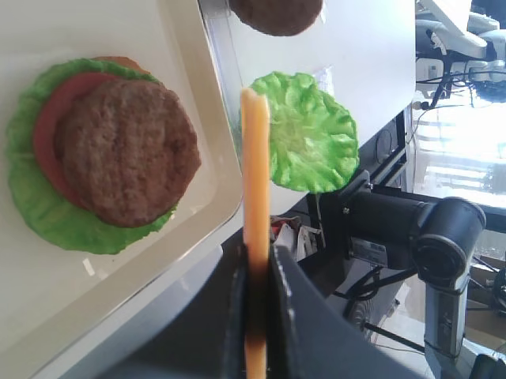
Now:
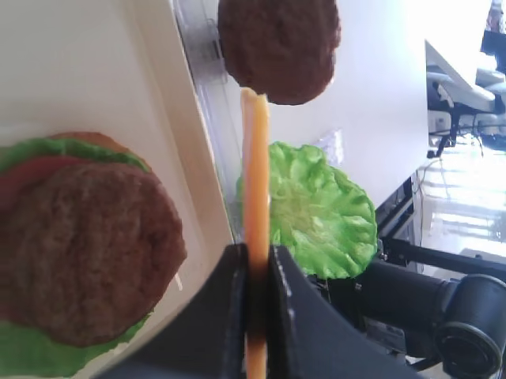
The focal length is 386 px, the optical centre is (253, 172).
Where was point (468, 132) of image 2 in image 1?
[459, 79]
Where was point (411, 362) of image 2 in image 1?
[392, 274]
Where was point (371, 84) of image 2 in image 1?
[361, 25]
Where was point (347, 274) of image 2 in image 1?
[334, 187]
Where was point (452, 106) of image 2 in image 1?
[445, 54]
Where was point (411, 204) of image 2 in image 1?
[404, 154]
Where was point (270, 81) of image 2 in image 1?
[268, 14]
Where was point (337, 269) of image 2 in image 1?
[325, 184]
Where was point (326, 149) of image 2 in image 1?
[319, 83]
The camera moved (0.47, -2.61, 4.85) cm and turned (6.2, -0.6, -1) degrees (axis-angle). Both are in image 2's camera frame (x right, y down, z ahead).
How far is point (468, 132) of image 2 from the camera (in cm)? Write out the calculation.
Match in image 1: (459, 79)
Lens distortion: small
Corrected for the turn = (459, 79) rotated by (-6.2, 0.6, 1) degrees = (461, 125)
Parallax in x = 461 - 468 = -7 px, too small to triangulate
Depth by eye ≈ 126.8 cm
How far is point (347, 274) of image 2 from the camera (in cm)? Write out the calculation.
Match in image 1: (334, 187)
Lens distortion: small
Corrected for the turn = (334, 187) rotated by (-6.2, 0.6, 1) degrees = (338, 231)
Parallax in y = 231 - 274 = -43 px
Pixels from centre = 231 - 172 = 59 px
Depth = (focal length * move down - pixels from centre * move ahead) / parallax = (386 * (-2.61) - 59 * 4.85) / (-43) = (-1007.46 - 286.15) / (-43) = -1293.61 / (-43) = 30.1 cm
